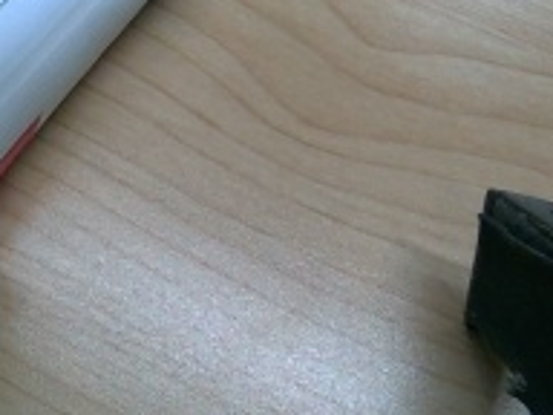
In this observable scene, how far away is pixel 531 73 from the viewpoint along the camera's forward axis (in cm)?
13.8

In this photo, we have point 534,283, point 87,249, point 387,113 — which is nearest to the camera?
point 534,283

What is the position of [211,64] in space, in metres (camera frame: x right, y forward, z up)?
(-0.014, 0.128, 0.029)

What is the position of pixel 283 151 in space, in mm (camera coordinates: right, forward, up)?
(1, 121, 11)

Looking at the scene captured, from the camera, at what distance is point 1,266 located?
0.102 m

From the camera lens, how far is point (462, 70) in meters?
0.136

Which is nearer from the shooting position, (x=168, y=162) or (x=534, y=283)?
(x=534, y=283)

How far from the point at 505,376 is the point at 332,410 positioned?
0.029 m

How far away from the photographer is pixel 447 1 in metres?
0.145

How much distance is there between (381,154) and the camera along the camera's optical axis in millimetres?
124

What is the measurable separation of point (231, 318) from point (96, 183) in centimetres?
3.5

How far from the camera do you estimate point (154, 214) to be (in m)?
0.111

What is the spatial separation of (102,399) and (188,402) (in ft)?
0.044

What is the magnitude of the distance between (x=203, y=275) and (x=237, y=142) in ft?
0.091

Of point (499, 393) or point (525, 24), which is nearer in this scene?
point (499, 393)

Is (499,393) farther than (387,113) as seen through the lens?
No

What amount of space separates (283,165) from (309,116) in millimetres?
13

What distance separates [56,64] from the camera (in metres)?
0.104

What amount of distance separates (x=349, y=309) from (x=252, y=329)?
1.7 cm

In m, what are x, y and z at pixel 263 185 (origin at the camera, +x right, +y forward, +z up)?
(-0.003, 0.117, 0.004)

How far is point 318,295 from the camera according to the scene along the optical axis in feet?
0.358

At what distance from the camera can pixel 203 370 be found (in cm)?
10.0

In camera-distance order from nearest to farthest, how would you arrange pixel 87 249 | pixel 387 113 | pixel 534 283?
pixel 534 283
pixel 87 249
pixel 387 113
